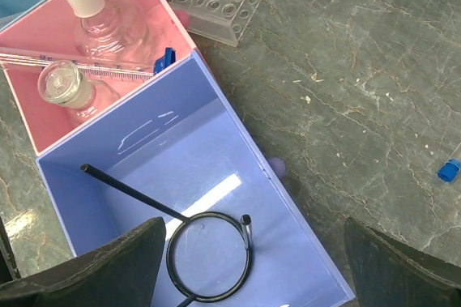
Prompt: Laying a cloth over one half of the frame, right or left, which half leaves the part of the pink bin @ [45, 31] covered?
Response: Left

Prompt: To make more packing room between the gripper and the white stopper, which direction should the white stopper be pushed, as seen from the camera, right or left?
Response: Left

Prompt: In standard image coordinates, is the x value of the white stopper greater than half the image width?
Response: No

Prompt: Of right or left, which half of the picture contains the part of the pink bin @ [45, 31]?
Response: Left

